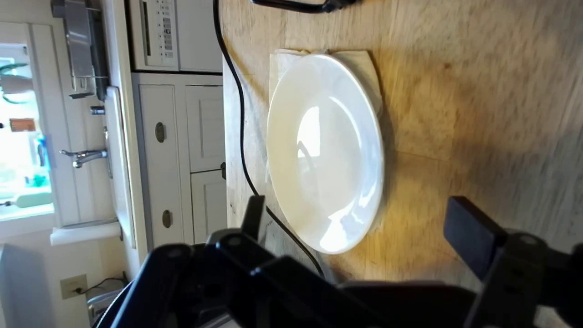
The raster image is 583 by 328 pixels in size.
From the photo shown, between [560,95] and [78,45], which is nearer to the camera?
[560,95]

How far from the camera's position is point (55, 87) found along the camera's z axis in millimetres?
1532

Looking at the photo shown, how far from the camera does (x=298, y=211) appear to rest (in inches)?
13.51

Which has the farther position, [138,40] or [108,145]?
[108,145]

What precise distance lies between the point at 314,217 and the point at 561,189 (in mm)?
198

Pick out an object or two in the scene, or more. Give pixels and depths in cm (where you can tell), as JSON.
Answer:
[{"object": "folded napkin", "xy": [366, 71], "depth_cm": 24.9}, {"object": "white saucer plate", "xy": [326, 152], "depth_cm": 30.4}, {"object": "black cord", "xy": [241, 128]}]

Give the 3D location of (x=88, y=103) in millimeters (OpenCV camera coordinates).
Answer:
(-993, -304, 1617)

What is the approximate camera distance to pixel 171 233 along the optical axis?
1.41 metres

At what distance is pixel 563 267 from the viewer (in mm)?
111

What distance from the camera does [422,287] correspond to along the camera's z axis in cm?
9.6

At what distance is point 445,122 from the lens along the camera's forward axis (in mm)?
210

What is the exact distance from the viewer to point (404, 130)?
0.24 metres

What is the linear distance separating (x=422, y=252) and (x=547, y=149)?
10.4 centimetres

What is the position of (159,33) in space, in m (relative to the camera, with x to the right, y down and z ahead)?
(-0.492, -0.488, 1.223)

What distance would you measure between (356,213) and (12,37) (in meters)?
1.75

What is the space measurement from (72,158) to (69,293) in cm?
74.8

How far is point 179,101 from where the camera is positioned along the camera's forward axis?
1322mm

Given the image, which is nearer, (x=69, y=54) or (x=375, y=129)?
(x=375, y=129)
